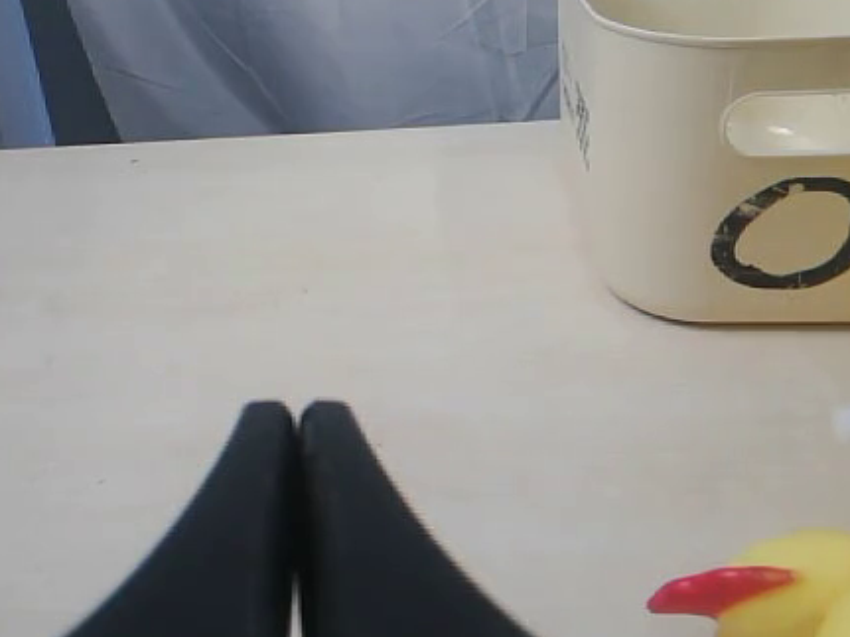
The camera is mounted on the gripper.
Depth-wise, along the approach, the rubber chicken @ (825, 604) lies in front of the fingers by 10.9 centimetres.
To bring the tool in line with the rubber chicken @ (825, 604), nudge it right.
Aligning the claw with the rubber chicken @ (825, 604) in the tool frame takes 14.2 centimetres to the right and 12.0 centimetres down.
